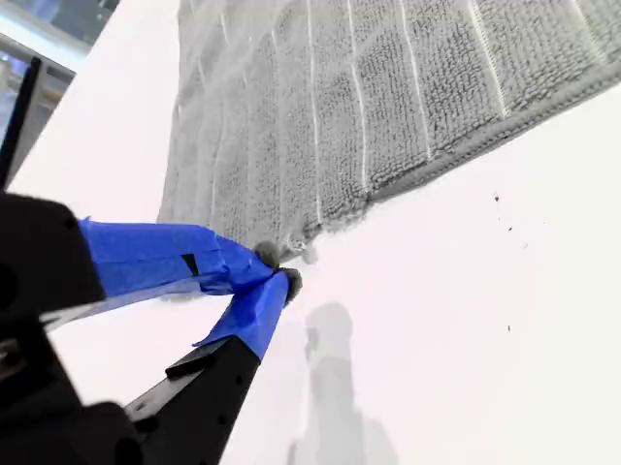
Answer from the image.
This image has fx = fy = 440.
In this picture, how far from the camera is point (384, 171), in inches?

About 5.6 inches from the camera.

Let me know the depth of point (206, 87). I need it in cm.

Somewhere near 27.5 centimetres.

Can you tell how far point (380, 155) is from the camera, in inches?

Approximately 5.8 inches.

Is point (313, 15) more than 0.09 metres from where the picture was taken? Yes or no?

Yes

